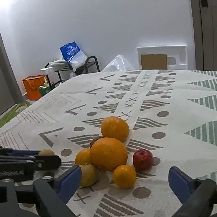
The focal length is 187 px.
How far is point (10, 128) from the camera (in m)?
0.355
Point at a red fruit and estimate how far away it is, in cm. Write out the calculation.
Pixel: (143, 159)
Opposite edges: (138, 150), (147, 170)
Apparent size = sqrt((147 - 138)**2 + (170 - 150)**2) = 22 px
Actual size ~ 2.5 cm
Depth = focal length * actual size / apparent size = 187 * 2.5 / 22 = 21.2 cm
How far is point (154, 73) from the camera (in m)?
0.454
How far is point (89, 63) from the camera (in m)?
1.870
